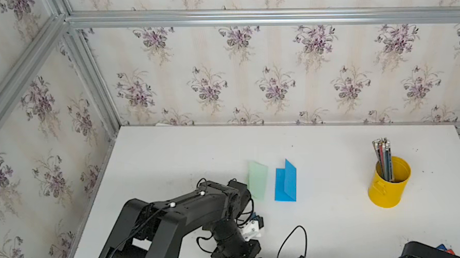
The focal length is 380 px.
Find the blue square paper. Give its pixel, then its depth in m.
(285, 184), 1.032 m
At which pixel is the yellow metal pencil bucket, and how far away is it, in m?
(382, 192), 0.970 m
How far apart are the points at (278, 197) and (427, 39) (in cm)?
61.3
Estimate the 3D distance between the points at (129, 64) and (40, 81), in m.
0.257
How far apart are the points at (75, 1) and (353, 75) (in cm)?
77.7
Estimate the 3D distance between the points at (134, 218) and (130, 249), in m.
0.046
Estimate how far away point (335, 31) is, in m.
1.033
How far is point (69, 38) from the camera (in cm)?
98.2
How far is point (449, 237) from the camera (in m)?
0.976
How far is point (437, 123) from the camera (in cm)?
127.5
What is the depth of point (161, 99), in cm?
119.3
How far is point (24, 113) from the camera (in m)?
0.849
